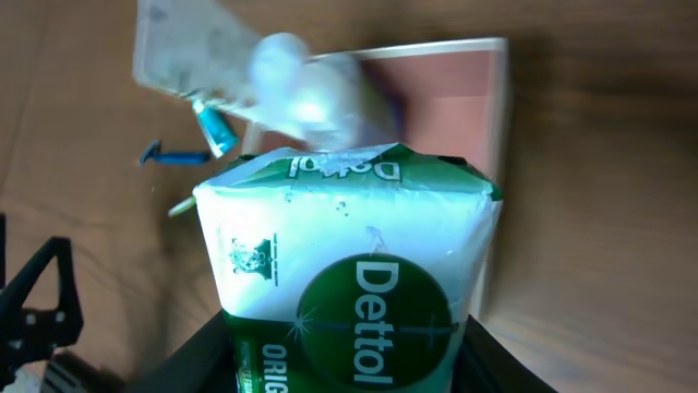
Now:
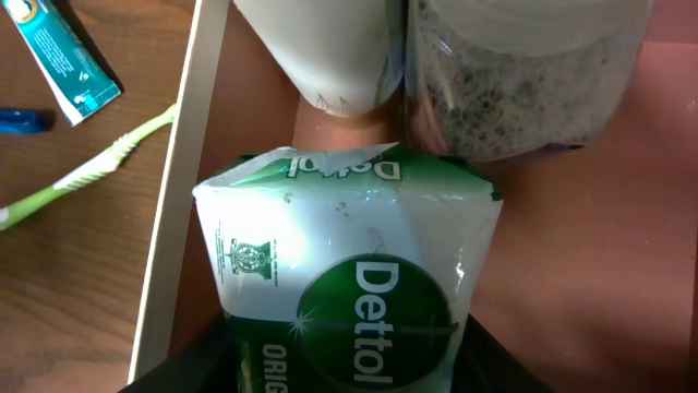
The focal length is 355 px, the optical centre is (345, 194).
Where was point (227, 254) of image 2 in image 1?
moved
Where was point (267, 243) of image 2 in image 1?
moved
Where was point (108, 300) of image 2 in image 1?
hidden
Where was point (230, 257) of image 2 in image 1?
moved
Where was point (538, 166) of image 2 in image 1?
hidden
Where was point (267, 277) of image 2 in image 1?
moved
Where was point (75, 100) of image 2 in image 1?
[219, 146]
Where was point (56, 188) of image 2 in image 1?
hidden
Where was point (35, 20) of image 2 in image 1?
[205, 111]
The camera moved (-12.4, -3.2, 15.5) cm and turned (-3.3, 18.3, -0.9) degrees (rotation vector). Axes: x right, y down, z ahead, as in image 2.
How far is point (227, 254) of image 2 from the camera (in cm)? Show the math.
Match in image 1: it moved, so can't triangulate
Estimated depth ~ 6.4 cm
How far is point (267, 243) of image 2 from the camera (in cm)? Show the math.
Match in image 1: it moved, so can't triangulate
Estimated depth ~ 6.2 cm
